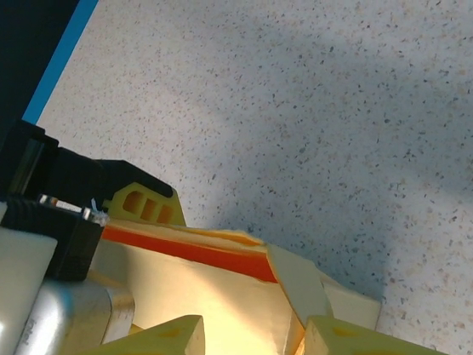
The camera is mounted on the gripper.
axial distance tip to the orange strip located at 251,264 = 37 millimetres
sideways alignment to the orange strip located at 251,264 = left 1 millimetre
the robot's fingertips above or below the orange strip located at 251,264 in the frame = below
